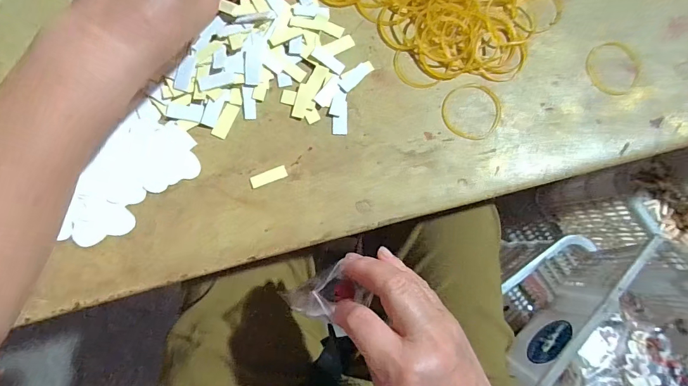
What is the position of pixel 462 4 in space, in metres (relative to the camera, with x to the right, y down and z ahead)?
(0.100, -0.159, 0.312)

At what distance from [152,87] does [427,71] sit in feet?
0.736

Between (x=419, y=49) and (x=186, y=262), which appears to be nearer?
(x=186, y=262)

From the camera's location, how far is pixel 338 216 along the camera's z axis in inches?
11.50

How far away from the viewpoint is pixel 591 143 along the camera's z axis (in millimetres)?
307

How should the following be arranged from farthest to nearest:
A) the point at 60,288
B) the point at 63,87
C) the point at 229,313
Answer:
the point at 229,313 > the point at 60,288 > the point at 63,87

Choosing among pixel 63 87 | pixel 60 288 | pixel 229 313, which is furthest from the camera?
pixel 229 313

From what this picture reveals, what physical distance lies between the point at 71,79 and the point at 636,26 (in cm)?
42.9

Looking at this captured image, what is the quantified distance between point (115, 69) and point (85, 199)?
0.124 metres

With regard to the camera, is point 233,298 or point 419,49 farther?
point 233,298

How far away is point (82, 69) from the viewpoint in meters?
0.198

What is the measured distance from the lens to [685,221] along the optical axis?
3.123ft

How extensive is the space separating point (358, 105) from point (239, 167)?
0.109m

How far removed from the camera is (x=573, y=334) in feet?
1.832

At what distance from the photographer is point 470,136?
0.307 meters

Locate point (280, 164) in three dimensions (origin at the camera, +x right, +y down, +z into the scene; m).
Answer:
(-0.050, -0.023, 0.296)

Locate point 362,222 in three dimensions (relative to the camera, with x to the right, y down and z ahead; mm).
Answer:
(14, 23, 293)

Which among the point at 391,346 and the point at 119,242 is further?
the point at 119,242

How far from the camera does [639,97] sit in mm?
315

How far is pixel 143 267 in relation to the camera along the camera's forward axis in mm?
276

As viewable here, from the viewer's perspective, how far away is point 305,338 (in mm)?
428

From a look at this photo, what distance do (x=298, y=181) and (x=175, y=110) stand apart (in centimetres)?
11.2
